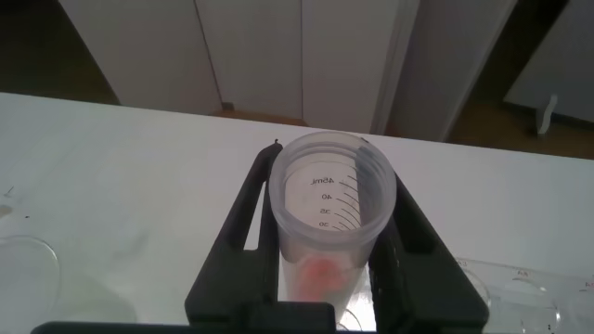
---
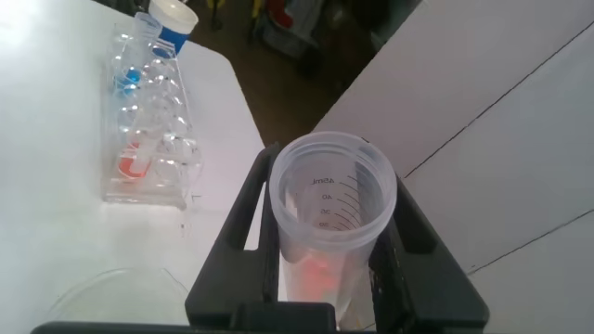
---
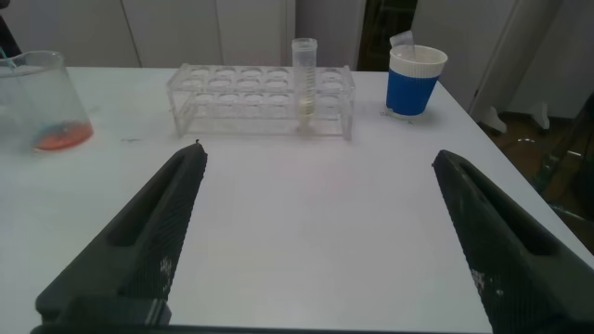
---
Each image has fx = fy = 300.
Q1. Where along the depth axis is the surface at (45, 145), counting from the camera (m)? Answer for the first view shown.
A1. 0.35

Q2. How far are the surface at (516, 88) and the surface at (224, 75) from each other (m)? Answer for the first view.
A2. 1.26

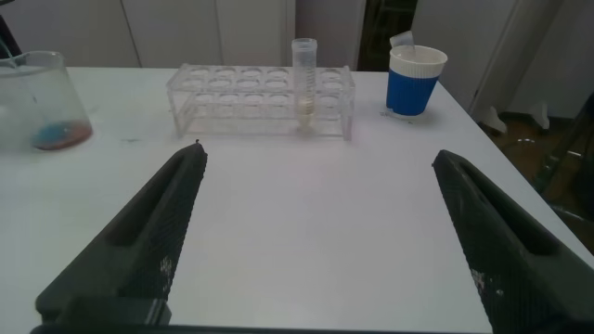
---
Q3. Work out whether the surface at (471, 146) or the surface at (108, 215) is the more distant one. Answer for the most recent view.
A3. surface at (471, 146)

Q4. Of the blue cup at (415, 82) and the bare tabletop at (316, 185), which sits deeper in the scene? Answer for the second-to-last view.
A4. blue cup

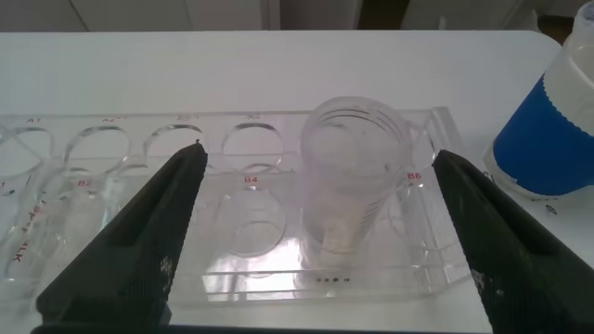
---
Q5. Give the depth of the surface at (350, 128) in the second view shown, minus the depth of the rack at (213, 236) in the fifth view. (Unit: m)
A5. 1.01

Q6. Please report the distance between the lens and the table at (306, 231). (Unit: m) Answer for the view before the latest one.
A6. 0.29

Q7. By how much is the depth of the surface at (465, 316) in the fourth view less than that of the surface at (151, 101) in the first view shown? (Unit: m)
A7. 1.03

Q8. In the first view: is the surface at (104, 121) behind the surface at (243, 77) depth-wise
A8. No.

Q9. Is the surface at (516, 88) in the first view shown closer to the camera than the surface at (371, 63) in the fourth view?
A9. Yes.

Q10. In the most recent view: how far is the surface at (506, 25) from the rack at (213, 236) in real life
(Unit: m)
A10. 1.54

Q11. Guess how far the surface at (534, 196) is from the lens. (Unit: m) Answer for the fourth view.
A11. 0.33

